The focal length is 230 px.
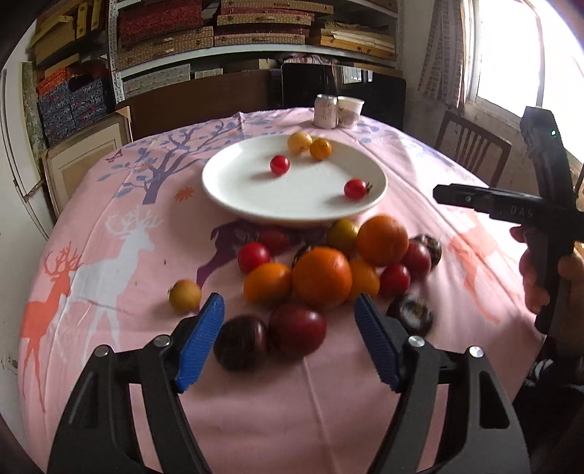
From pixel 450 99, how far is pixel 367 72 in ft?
1.915

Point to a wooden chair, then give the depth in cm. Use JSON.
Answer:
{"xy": [471, 149], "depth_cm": 68.2}

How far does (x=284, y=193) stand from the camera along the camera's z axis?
29.8 cm

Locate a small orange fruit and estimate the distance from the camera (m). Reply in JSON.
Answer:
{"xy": [320, 148], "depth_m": 0.355}

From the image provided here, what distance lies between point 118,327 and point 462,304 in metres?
0.334

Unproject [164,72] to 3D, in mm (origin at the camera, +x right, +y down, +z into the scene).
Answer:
(-679, -918, 824)

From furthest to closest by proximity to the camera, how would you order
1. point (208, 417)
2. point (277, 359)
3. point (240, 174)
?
point (240, 174), point (277, 359), point (208, 417)

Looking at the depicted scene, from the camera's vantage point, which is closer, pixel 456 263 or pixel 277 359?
pixel 277 359

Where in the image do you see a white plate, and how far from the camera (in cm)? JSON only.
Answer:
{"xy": [256, 197], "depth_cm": 29.0}

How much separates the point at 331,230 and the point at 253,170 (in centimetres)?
19.0

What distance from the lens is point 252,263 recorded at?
19.3 cm

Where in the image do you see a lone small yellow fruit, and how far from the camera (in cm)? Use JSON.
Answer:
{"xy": [184, 295], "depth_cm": 16.6}

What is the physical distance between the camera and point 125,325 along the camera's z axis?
155 mm

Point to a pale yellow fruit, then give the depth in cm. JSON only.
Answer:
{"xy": [299, 143], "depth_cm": 36.5}

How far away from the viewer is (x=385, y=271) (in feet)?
0.590

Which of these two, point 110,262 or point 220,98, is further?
point 220,98

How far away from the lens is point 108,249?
21.7cm

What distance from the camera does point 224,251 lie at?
0.753 ft

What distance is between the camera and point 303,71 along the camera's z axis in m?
1.000

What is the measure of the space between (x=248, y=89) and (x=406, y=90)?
1.203 metres

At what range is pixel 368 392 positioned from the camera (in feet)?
0.416

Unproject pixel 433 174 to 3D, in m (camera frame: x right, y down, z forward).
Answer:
(0.291, -0.132, 0.371)
